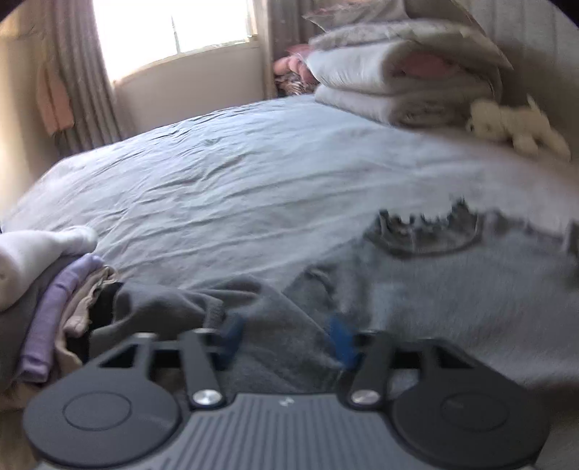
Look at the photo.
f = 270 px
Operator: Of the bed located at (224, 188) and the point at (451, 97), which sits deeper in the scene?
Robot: point at (451, 97)
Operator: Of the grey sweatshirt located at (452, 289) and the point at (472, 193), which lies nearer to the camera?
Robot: grey sweatshirt located at (452, 289)
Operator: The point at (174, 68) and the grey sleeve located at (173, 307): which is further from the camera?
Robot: point at (174, 68)
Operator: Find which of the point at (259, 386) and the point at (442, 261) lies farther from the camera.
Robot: point at (442, 261)
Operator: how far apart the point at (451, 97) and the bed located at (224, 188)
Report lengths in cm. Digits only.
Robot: 63
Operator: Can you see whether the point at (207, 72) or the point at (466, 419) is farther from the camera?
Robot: point at (207, 72)
